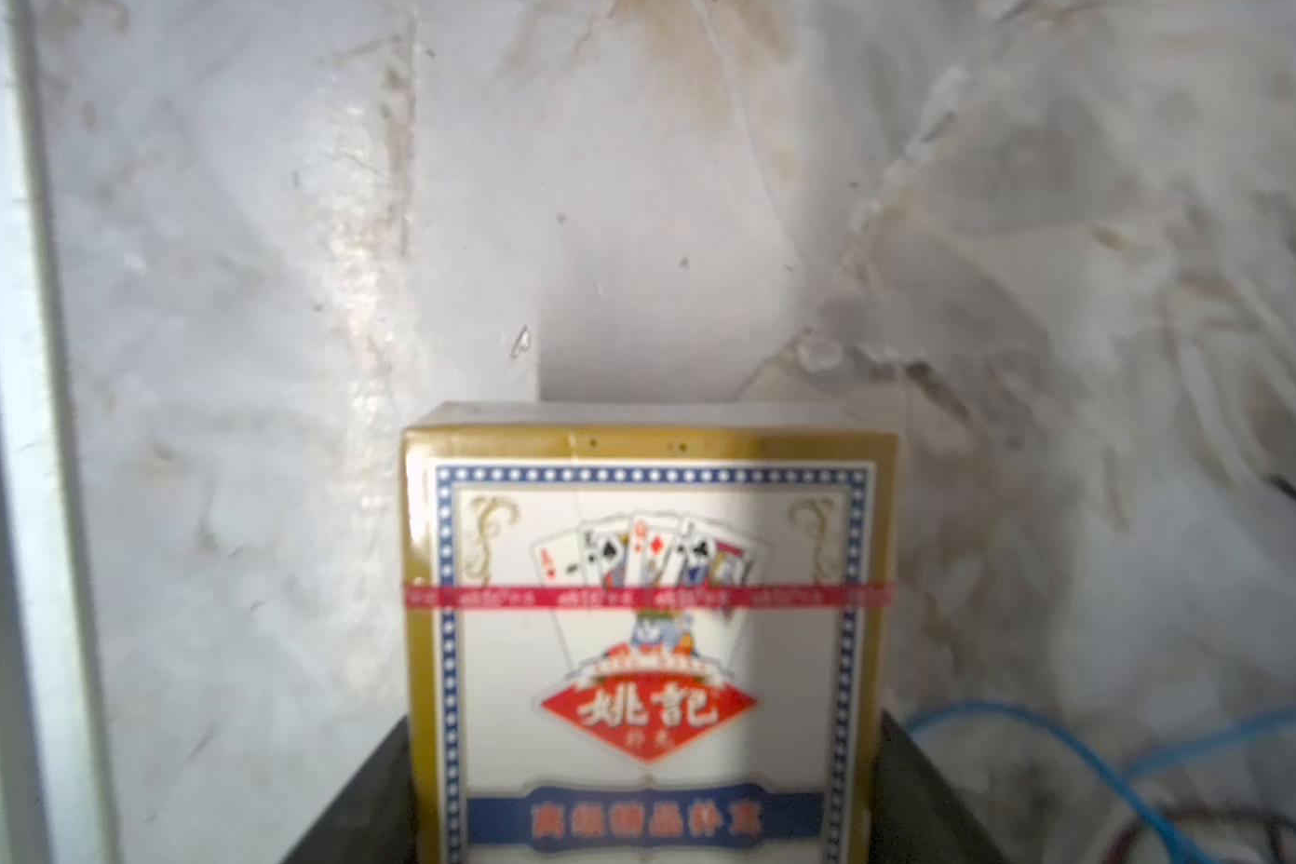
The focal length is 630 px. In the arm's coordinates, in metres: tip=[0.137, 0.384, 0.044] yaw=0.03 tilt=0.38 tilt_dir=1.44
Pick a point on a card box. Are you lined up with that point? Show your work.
Card box: pixel (646, 654)
Spot straight below the gripper: (650, 743)
Error right in the picture: about -0.001 m
Error up in the picture: about 0.022 m
Picture right, in the arm's axes = (cos(yaw), sin(yaw)) = (cos(0.03), sin(0.03)) = (1.000, 0.030)
Picture up, in the arm's axes = (-sin(yaw), cos(yaw)) = (-0.030, 1.000)
Move = error right * picture right + error up * picture up = -0.001 * (1.000, 0.030) + 0.022 * (-0.030, 1.000) = (-0.002, 0.022) m
Target = tip + move = (0.137, 0.384) + (-0.002, 0.022) = (0.135, 0.406) m
Distance to move = sqrt((-0.002)^2 + 0.022^2) = 0.022 m
Lined up (within 0.02 m)? 0.022 >= 0.02, so no
